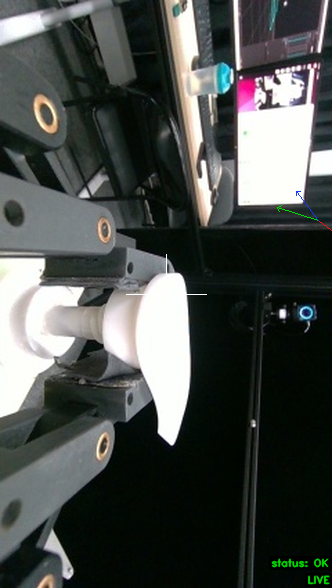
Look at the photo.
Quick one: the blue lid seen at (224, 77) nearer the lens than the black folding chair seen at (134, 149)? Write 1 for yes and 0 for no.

1

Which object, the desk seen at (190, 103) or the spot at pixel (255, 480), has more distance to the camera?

the desk seen at (190, 103)

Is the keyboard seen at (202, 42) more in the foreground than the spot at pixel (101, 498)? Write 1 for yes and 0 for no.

0

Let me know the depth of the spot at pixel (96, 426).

70 millimeters

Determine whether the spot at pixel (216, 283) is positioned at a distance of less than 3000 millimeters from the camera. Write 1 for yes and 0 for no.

1

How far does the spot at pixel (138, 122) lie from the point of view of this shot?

1308 millimeters

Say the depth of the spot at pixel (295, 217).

2217 millimeters

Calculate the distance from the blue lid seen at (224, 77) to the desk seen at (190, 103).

147 millimeters

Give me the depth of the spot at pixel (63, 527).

958 millimeters

